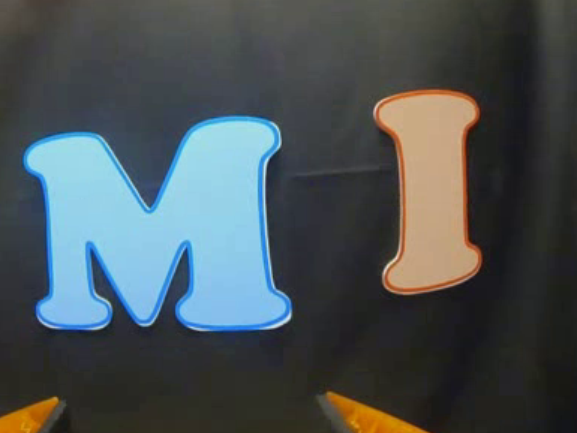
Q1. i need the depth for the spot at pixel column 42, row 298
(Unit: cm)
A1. Its depth is about 56.6 centimetres.

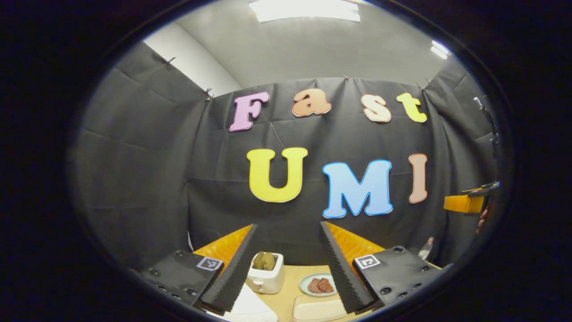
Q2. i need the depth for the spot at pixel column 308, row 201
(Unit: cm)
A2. Its depth is about 67.4 centimetres.

